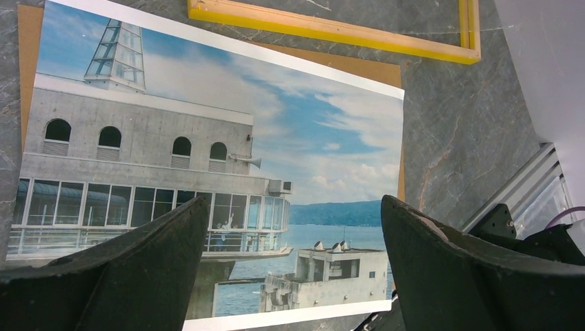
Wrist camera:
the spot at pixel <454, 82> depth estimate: 46.7 cm
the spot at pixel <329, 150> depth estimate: 35.8 cm
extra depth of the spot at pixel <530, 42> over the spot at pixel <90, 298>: 46.5 cm
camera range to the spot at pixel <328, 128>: 35.8 cm
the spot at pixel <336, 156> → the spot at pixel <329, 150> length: 1.3 cm
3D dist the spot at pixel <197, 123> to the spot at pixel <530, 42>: 59.8 cm
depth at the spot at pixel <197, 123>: 29.1 cm
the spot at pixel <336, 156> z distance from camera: 36.2 cm
